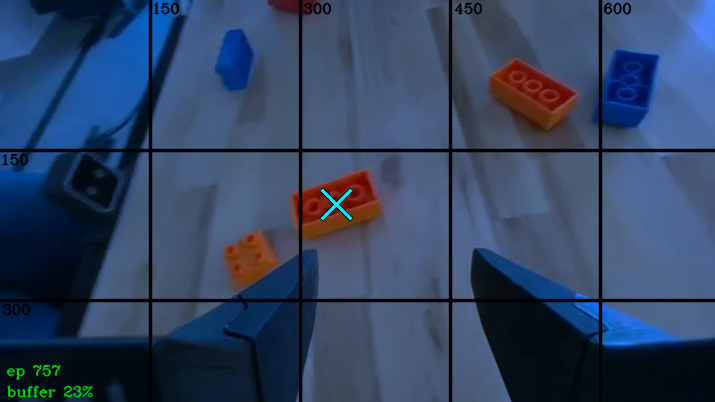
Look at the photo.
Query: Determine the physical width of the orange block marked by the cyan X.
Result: The orange block marked by the cyan X is roughly 0.037 meters across.
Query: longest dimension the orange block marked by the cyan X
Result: End to end, the orange block marked by the cyan X spans about 0.064 meters.
